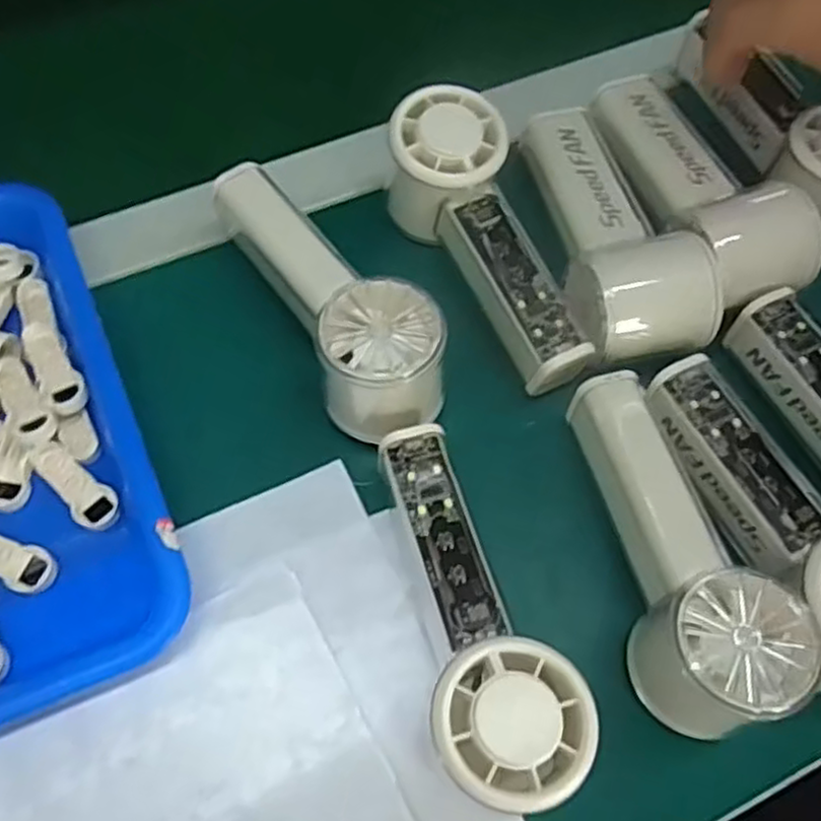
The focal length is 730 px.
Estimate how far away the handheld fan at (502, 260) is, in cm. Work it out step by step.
Opposite edges: (416, 91), (539, 396)
True span ≈ 16.8 cm
Span in the image = √((539 − 416)² + (396 − 91)²) = 329 px
Depth = focal length × true span / span in the image = 730 × 16.8 / 329 = 37.3 cm
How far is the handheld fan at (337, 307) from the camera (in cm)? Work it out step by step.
Opposite edges: (254, 163), (401, 430)
True span ≈ 14.7 cm
Span in the image = √((401 − 254)² + (430 − 163)²) = 305 px
Depth = focal length × true span / span in the image = 730 × 14.7 / 305 = 35.2 cm
